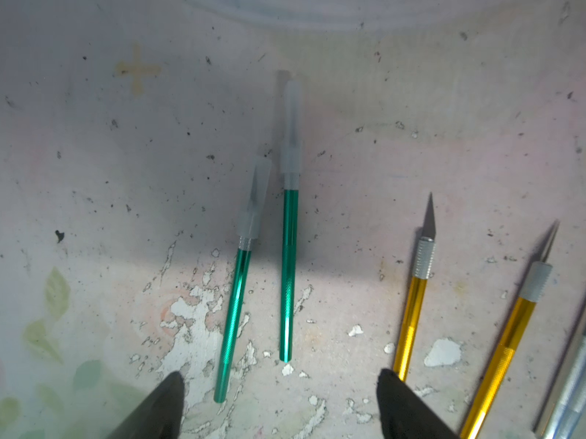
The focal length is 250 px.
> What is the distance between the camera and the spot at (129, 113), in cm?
~13.0 cm
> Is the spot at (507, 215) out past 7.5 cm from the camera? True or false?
True
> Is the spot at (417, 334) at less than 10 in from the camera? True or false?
True
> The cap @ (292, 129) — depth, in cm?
~13.2 cm
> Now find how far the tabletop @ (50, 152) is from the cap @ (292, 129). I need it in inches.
~5.3 in
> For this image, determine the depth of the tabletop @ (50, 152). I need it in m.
~0.131 m
